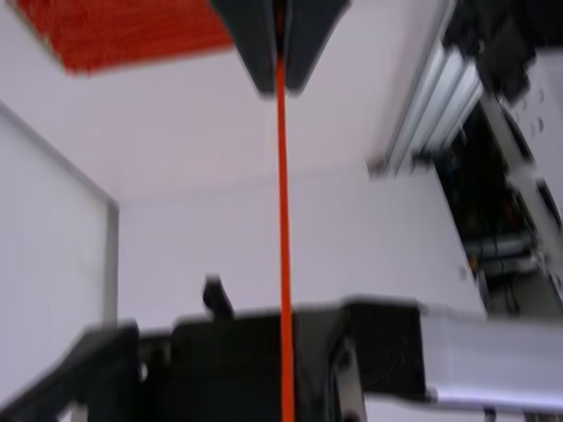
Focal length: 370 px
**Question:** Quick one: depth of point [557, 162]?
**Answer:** 333mm.

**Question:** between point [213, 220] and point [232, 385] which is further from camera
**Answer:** Point [213, 220].

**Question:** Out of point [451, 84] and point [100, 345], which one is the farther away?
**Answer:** Point [451, 84].

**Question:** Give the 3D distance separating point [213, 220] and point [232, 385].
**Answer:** 747mm.

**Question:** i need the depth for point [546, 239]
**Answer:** 1023mm.

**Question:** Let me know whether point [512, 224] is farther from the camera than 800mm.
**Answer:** Yes.

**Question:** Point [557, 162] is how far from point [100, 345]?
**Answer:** 387mm.

